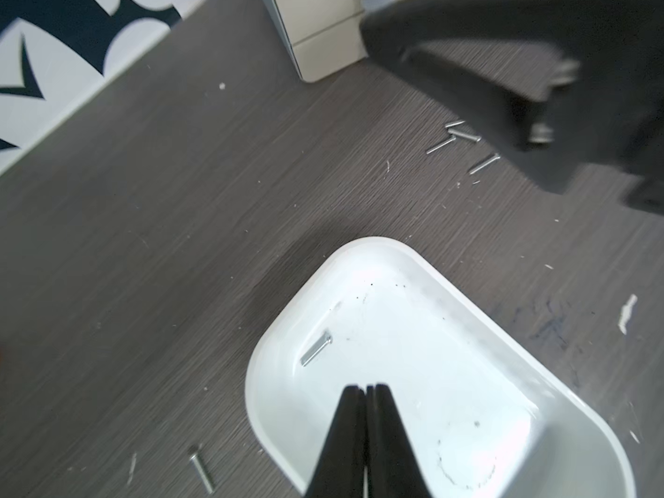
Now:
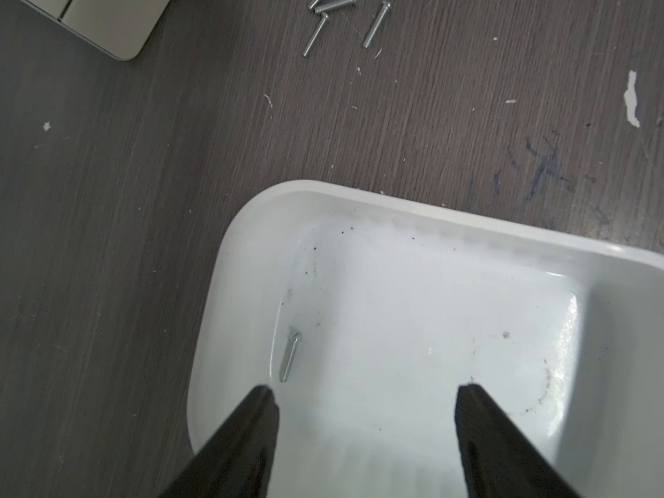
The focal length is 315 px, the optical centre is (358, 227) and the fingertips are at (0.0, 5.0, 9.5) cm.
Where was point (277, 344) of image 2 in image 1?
[312, 336]
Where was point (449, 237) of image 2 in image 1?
[470, 332]
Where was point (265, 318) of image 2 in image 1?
[314, 312]
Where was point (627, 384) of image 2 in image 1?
out of view
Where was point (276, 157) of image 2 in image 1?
[374, 206]
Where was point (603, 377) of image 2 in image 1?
[531, 492]
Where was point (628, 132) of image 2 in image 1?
[616, 333]
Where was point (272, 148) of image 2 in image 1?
[374, 199]
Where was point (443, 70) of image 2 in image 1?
[514, 219]
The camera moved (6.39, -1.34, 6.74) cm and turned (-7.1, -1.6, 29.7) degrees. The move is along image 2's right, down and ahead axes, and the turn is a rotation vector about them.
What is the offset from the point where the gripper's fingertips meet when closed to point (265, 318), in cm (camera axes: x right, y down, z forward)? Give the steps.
In image 1: (314, 312)
Lens distortion: small
Without the rotation = (314, 312) rotated by (7.1, 1.6, -29.7) degrees = (360, 281)
Disparity in x = 360 - 265 = 95 px
Pixels from centre = 360 - 358 = 2 px
Depth = (focal length * move right - pixels from centre * move ahead) / disparity = (315 * 6.39 - 2 * 6.74) / 95 = (2012.85 - 13.48) / 95 = 1999.37 / 95 = 21.0 cm
Right of the camera: about -6.2 cm
Down from the camera: about 5.7 cm
Offset = (right, down, depth) - fingertips = (-6.2, 5.7, 21.0) - (0.0, 5.0, 9.5) = (-6.2, 0.7, 11.5) cm
Would the fingertips close on that exact spot? no
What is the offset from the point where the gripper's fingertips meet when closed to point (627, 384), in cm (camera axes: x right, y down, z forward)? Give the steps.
In image 1: out of view, so can't triangulate
Depth: about 17.2 cm
Right of the camera: about 14.7 cm
Down from the camera: about 8.1 cm
Offset = (right, down, depth) - fingertips = (14.7, 8.1, 17.2) - (0.0, 5.0, 9.5) = (14.7, 3.1, 7.7) cm
Would the fingertips close on that exact spot? no
